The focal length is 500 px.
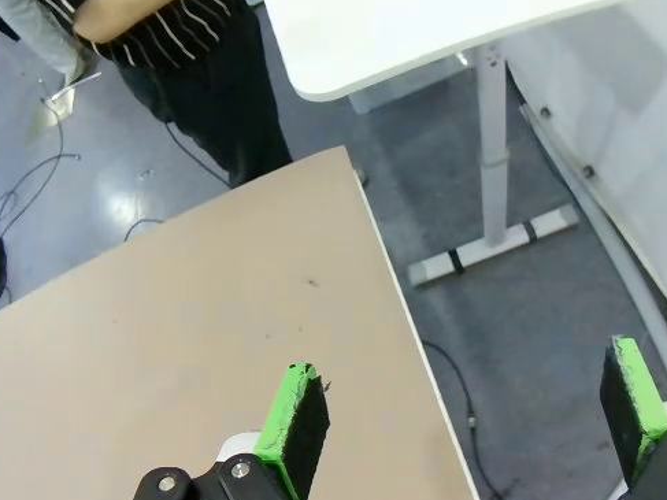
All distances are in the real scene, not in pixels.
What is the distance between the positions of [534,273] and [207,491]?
144.6 cm

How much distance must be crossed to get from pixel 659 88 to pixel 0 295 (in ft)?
8.307

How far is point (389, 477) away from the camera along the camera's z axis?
0.379m

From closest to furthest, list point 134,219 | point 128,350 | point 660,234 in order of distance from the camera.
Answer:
point 128,350, point 660,234, point 134,219

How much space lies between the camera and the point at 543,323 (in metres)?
1.322

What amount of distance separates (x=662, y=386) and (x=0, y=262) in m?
2.670

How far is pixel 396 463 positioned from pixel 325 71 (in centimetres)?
47.0

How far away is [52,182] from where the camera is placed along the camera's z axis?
86.12 inches

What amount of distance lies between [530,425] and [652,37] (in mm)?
1005

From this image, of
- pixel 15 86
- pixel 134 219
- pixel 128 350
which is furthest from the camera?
pixel 15 86

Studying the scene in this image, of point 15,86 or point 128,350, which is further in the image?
point 15,86

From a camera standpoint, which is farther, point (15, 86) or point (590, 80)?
point (15, 86)

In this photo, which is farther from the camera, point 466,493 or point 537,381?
point 537,381

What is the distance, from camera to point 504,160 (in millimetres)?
1057

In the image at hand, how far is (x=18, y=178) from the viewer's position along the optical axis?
2.295 m

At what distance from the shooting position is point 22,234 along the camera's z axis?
6.819ft

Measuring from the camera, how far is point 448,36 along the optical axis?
59.6 cm

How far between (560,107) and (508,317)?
27.77 inches

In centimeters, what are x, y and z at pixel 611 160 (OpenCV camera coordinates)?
(78.7, -25.6, 125.5)

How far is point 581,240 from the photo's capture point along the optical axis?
4.614ft

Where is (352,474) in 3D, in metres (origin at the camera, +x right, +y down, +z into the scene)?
(0.014, 0.187, 0.388)

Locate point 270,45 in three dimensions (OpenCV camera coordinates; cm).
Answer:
(-31.1, -97.0, 224.0)

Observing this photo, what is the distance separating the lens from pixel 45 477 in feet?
1.487
